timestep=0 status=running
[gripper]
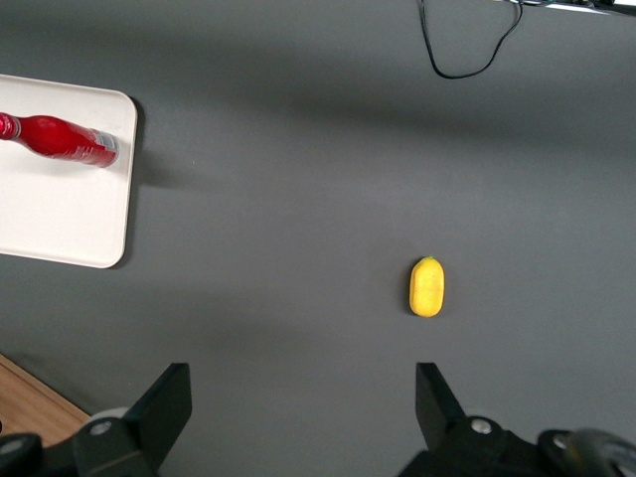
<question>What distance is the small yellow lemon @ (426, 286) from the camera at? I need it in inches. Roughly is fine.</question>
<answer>21 in</answer>
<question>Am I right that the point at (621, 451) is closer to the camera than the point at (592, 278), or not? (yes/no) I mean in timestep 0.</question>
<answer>yes</answer>
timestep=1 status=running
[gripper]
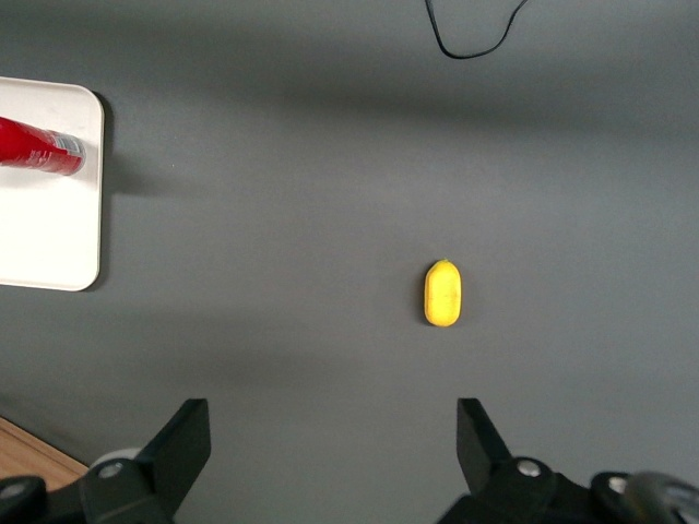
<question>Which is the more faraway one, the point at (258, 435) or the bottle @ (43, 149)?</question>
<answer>the point at (258, 435)</answer>
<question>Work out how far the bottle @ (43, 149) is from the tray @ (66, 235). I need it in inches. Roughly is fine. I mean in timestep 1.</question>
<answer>5 in</answer>
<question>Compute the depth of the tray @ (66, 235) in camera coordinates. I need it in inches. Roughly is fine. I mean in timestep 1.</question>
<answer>22 in</answer>
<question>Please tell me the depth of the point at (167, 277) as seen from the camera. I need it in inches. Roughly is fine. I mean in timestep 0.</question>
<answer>23 in</answer>
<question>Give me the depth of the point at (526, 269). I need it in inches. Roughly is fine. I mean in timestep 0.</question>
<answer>23 in</answer>
